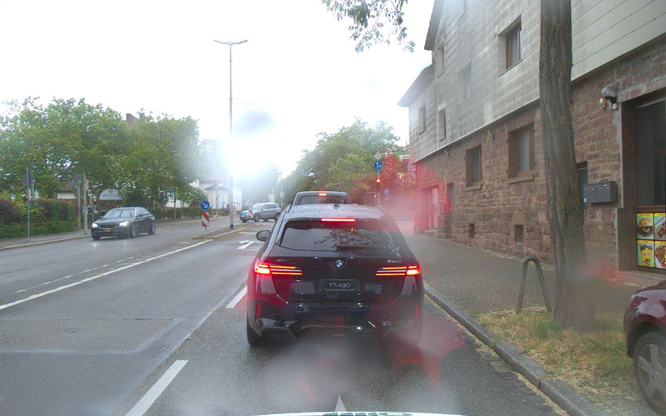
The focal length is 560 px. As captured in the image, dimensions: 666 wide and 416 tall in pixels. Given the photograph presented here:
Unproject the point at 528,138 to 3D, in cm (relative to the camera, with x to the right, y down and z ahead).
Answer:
(493, -163, 1449)

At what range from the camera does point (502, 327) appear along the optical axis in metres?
6.59

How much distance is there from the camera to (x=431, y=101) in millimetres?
22777

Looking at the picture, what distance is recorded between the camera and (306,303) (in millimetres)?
5231

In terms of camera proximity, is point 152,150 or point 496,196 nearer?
point 496,196

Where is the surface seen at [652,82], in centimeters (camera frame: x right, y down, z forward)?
(506, -188, 903)

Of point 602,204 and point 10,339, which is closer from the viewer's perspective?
point 10,339

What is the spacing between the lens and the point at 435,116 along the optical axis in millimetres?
22239

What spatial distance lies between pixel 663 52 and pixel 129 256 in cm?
1401

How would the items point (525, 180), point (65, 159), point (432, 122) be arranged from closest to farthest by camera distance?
1. point (525, 180)
2. point (432, 122)
3. point (65, 159)

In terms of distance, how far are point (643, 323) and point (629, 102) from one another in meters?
6.81

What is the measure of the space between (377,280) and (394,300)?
0.77 feet

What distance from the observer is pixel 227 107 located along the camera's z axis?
31.8 meters

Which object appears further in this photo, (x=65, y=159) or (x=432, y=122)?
(x=65, y=159)

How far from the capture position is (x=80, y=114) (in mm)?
55325

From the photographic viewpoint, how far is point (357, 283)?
527 centimetres

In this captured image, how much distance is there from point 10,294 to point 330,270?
6.69 m

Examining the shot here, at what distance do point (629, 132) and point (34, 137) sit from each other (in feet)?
168

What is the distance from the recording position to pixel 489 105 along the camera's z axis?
1602 cm

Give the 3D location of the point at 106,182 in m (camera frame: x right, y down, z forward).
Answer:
(-23.31, -2.09, 56.30)

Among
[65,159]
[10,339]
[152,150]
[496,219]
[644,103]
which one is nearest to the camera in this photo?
[10,339]

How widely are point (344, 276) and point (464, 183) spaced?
579 inches

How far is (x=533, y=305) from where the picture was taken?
304 inches
